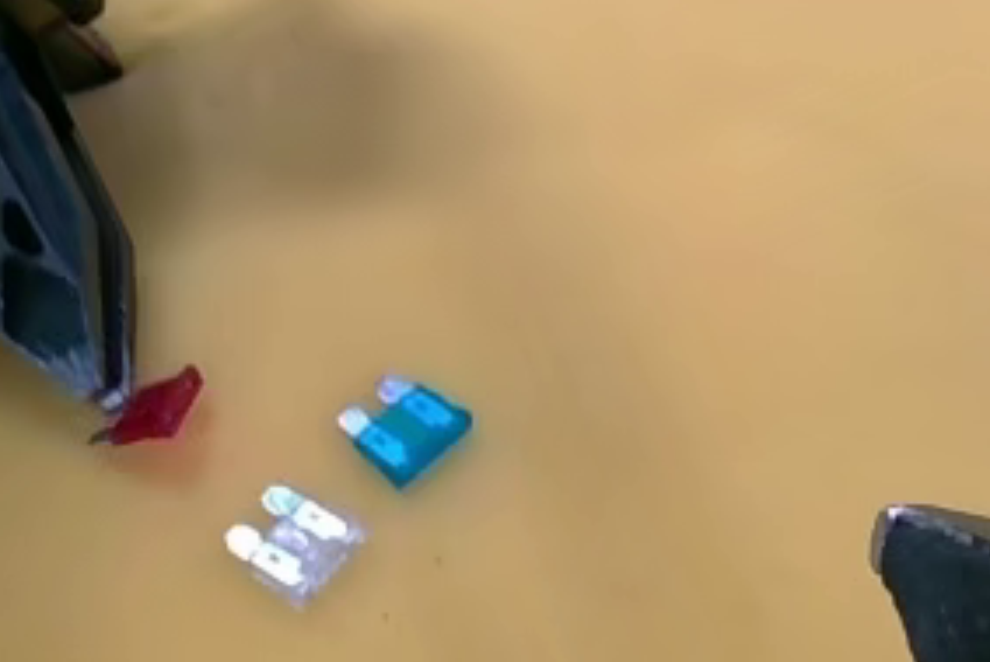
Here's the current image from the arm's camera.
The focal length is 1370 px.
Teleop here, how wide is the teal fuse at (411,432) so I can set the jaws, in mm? about 15mm
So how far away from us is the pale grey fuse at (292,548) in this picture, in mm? about 229mm
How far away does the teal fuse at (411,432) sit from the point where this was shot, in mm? about 236mm
